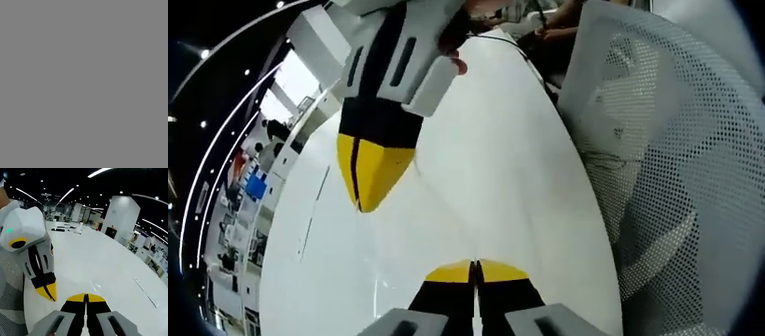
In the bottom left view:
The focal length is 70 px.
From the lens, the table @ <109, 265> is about 45 cm away.
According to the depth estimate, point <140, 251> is 172 cm from the camera.
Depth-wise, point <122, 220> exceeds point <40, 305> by 196 cm.
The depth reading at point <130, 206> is 189 cm.
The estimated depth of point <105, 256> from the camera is 55 cm.
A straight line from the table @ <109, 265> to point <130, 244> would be 226 cm long.
